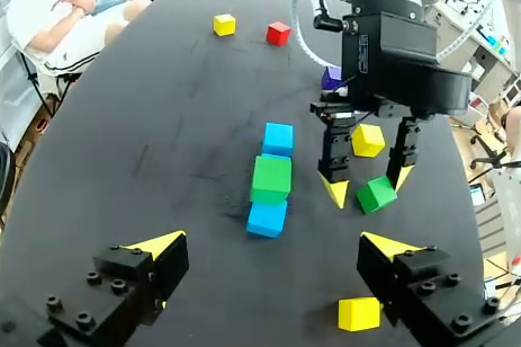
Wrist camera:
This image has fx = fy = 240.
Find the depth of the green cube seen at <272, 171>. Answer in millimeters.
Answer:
194
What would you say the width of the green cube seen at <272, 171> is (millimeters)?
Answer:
31
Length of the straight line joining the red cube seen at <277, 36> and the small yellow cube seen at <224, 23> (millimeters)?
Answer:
97
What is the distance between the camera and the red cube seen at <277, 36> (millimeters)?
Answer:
385
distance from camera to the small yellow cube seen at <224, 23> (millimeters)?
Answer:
370
